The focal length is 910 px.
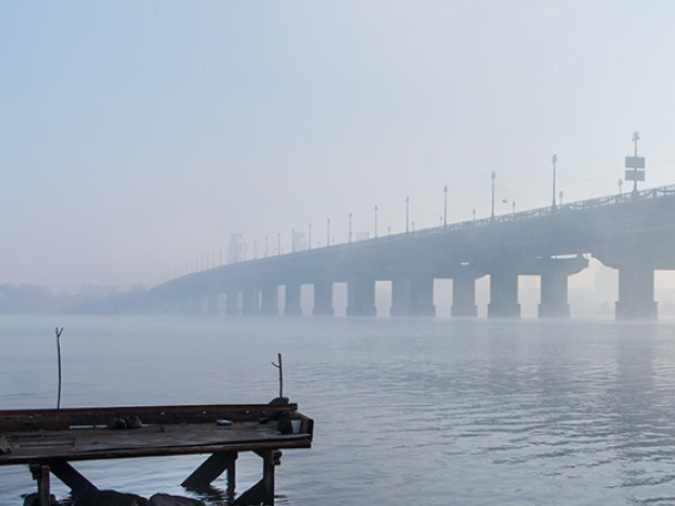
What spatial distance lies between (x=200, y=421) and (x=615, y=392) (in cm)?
2297

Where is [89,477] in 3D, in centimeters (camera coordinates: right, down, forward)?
(-522, 478, 1979)

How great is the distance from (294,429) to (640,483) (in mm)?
6760

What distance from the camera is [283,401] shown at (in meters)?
19.0

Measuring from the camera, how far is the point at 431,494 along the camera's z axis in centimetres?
1666

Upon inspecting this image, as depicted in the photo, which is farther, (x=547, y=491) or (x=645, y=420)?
(x=645, y=420)

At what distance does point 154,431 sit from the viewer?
17.7 m

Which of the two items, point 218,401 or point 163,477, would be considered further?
point 218,401

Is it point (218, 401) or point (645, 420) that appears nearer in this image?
point (645, 420)

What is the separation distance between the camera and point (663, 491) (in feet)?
53.6

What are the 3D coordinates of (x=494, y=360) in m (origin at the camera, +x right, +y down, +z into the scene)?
(10.23, 7.01, 58.58)

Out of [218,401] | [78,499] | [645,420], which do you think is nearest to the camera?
[78,499]

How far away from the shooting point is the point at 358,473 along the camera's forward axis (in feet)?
63.0

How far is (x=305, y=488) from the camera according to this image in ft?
58.8

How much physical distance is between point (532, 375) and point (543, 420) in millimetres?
18509

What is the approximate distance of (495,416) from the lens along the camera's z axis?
2884cm

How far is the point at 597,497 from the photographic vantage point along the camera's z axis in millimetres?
15943

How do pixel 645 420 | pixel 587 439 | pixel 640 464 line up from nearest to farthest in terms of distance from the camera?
1. pixel 640 464
2. pixel 587 439
3. pixel 645 420

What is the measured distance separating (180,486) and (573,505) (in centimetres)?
822

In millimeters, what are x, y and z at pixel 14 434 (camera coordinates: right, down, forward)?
(-6014, 3428, 17700)

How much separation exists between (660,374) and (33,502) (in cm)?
3720

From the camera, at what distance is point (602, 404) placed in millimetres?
32026

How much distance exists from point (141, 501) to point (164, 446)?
1.40 meters
